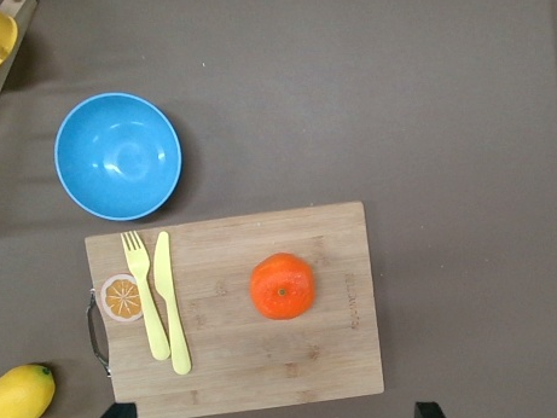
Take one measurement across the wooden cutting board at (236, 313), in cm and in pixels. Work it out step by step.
Actual size ≈ 32.0 cm
Edge pixels: (106, 330), (372, 297)
Size in pixels = √((372 − 106)² + (330 − 297)²) = 268 px
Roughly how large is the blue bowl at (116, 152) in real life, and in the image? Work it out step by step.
Actual size ≈ 13.4 cm
Edge pixels: (71, 110), (164, 202)
Size in pixels = √((164 − 71)² + (202 − 110)²) = 131 px
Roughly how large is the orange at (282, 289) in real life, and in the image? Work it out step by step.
Actual size ≈ 7.1 cm
Edge pixels: (282, 253), (282, 318)
Size in pixels = 318 − 253 = 65 px
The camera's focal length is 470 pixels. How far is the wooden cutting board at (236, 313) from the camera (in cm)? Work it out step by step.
Distance from the camera = focal length × actual size / size in pixels = 470 × 32.0 / 268 = 56.1 cm
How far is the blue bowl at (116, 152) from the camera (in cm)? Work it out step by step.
Distance from the camera = focal length × actual size / size in pixels = 470 × 13.4 / 131 = 48.1 cm
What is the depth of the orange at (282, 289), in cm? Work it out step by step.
Distance from the camera = focal length × actual size / size in pixels = 470 × 7.1 / 65 = 51.3 cm
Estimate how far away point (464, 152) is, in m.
0.551
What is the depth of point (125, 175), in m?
0.536
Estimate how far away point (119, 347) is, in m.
0.560
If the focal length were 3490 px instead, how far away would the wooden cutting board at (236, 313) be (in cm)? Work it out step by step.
Distance from the camera = focal length × actual size / size in pixels = 3490 × 32.0 / 268 = 416.7 cm
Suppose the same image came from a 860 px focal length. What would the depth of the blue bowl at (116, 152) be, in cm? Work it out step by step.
Distance from the camera = focal length × actual size / size in pixels = 860 × 13.4 / 131 = 88.0 cm
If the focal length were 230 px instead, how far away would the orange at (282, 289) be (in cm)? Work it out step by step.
Distance from the camera = focal length × actual size / size in pixels = 230 × 7.1 / 65 = 25.1 cm
